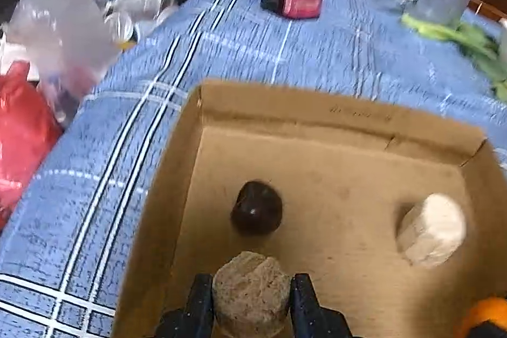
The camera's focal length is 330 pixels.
If a ripple spread out evenly in all directions from the camera, which object would it pass second, the orange at [501, 312] or the pale rough chunk at [431, 231]?
=> the pale rough chunk
If the photo is revealed on screen with an upward wipe, which of the beige rough chunk at [251, 302] or the pale rough chunk at [431, 231] shows up first?
=> the beige rough chunk
Is the orange at [501, 312] the wrong answer to 'which is more to the left in this image, the orange at [501, 312] or the dark round fruit at [255, 206]?'
=> yes
From the camera's view, which side of the orange at [501, 312] should I push, right or left, to slide it toward the beige rough chunk at [251, 302]?
=> right
Compared with the left side of the image, does the right side show more or less of the pale rough chunk at [431, 231]?
=> more
Lowering the maximum range of a depth filter until one of the dark round fruit at [255, 206] or the beige rough chunk at [251, 302] is dropped, which goes first?
=> the dark round fruit
